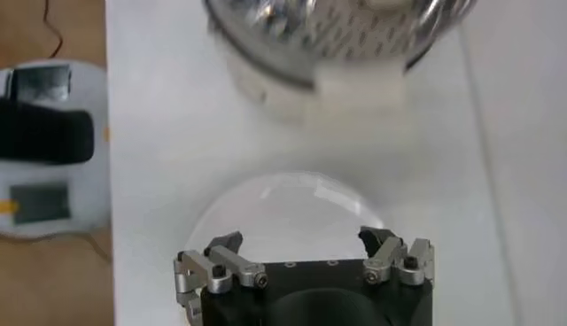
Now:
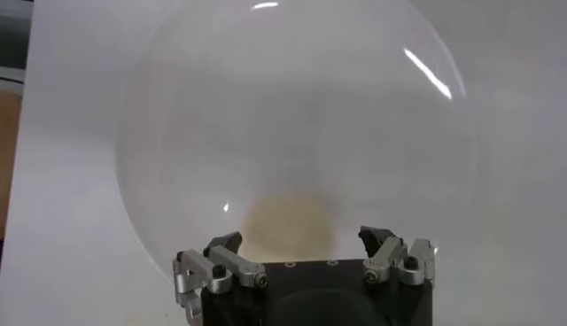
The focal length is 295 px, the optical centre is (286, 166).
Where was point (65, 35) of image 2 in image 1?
[130, 250]
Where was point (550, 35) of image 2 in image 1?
[429, 167]
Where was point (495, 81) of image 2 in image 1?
[403, 204]
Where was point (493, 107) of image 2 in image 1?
[407, 222]
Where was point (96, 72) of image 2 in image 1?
[153, 268]
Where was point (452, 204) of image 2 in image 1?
hidden
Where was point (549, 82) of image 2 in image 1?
[437, 196]
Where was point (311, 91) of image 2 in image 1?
[288, 245]
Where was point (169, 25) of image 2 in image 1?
[194, 231]
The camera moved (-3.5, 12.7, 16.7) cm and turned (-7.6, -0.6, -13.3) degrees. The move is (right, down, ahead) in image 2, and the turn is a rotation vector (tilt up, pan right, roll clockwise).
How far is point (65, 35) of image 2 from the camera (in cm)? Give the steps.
Same point in image 1: (130, 250)
Lens distortion: small
Corrected for the turn = (130, 250) rotated by (7.6, 0.6, 13.3) degrees = (127, 173)
Disparity in y = 173 − 35 = 138 px
Pixels from centre = 173 − 166 = 7 px
Depth = (focal length × move down − pixels from centre × move ahead) / disparity = (295 × 12.7 − 7 × 16.7) / 138 = (3746.5 − 116.9) / 138 = 3629.6 / 138 = 26.3 cm
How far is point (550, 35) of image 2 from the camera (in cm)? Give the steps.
Same point in image 1: (429, 167)
Lens distortion: small
Corrected for the turn = (429, 167) rotated by (7.6, 0.6, 13.3) degrees = (433, 162)
Disparity in y = 162 − 35 = 127 px
Pixels from centre = 162 − 166 = -4 px
Depth = (focal length × move down − pixels from centre × move ahead) / disparity = (295 × 12.7 − (-4) × 16.7) / 127 = (3746.5 − (-66.8)) / 127 = 3813.3 / 127 = 30.0 cm
